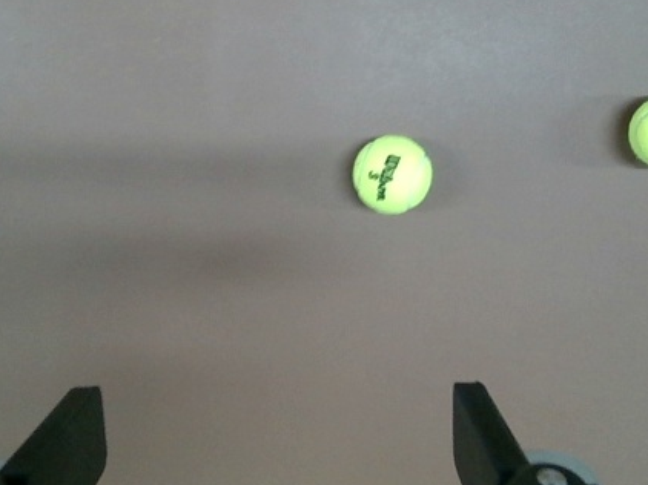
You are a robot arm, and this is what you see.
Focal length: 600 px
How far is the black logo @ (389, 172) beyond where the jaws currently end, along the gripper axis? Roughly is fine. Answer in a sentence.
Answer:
Along the tool axis, the black logo @ (389, 172) sits beyond the tool tip by 34 cm.
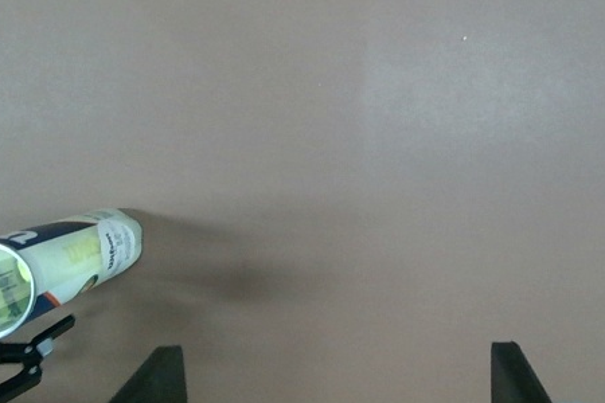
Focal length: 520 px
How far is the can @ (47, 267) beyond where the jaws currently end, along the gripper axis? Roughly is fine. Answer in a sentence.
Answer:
Along the tool axis, the can @ (47, 267) sits beyond the tool tip by 23 cm.
